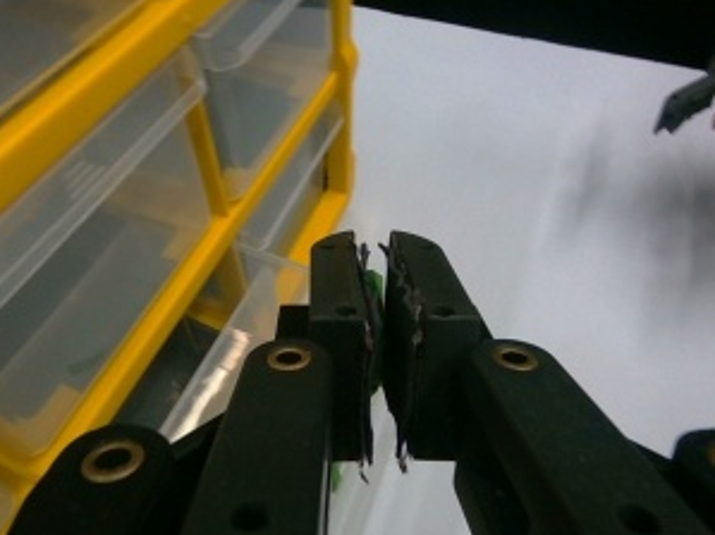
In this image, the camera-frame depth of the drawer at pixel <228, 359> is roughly 22.3 centimetres.
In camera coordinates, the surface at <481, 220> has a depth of 38.7 centimetres.
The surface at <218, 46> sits 15.8 centimetres from the camera.
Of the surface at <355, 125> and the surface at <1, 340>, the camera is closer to the surface at <1, 340>.
